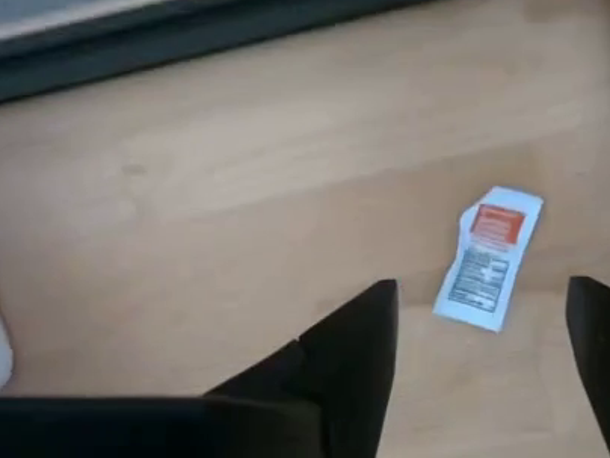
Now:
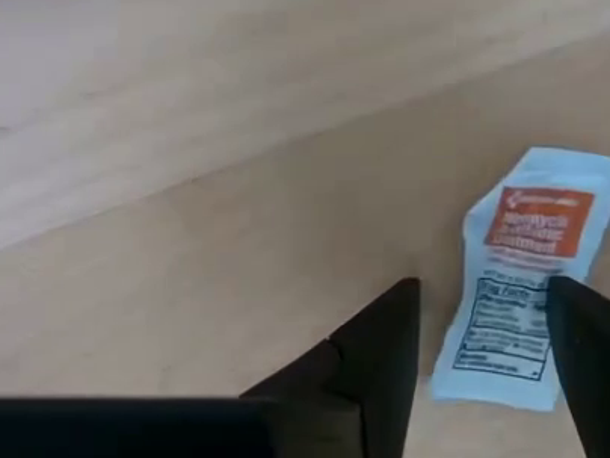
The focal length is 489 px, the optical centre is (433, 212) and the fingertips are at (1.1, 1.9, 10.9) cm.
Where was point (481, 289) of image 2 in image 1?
[466, 256]
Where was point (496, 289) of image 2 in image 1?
[474, 256]
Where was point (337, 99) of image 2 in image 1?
[405, 155]
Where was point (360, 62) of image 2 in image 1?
[418, 141]
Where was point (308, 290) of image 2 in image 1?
[379, 248]
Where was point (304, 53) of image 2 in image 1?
[393, 133]
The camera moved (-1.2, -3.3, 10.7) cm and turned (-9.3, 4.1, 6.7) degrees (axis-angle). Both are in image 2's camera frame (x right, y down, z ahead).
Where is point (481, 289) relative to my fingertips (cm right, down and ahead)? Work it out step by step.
Match in image 1: (466, 256)
Lens distortion: small
Corrected for the turn = (466, 256) rotated by (9.3, -4.1, -6.7) degrees = (431, 174)
Shift in y = 174 − 289 = -115 px
Pixels from centre = 174 − 212 = -38 px
Depth = (focal length × move down − pixels from centre × move ahead) / shift = (489 × (-3.3) − (-38) × 10.7) / (-115) = (-1613.7 − (-406.6)) / (-115) = -1207.1 / (-115) = 10.5 cm
Right of the camera = (x − centre x) × depth / focal length = (481 − 433) × 10.5 / 489 = 1.0 cm
Down from the camera = (y − centre y) × depth / focal length = (289 − 212) × 10.5 / 489 = 1.7 cm
Offset = (right, down, depth) − fingertips = (1.0, 1.7, 10.5) − (1.1, 1.9, 10.9) = (-0.1, -0.2, -0.4) cm
Between the fingers? yes
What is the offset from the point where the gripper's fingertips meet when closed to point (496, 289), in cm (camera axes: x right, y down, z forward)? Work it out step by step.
Match in image 1: (474, 256)
Lens distortion: small
Corrected for the turn = (474, 256) rotated by (9.3, -4.1, -6.7) degrees = (439, 174)
Shift in y = 174 − 289 = -115 px
Pixels from centre = 174 − 212 = -38 px
Depth = (focal length × move down − pixels from centre × move ahead) / shift = (489 × (-3.3) − (-38) × 10.7) / (-115) = (-1613.7 − (-406.6)) / (-115) = -1207.1 / (-115) = 10.5 cm
Right of the camera = (x − centre x) × depth / focal length = (496 − 433) × 10.5 / 489 = 1.4 cm
Down from the camera = (y − centre y) × depth / focal length = (289 − 212) × 10.5 / 489 = 1.7 cm
Offset = (right, down, depth) − fingertips = (1.4, 1.7, 10.5) − (1.1, 1.9, 10.9) = (0.3, -0.2, -0.4) cm
Between the fingers? yes
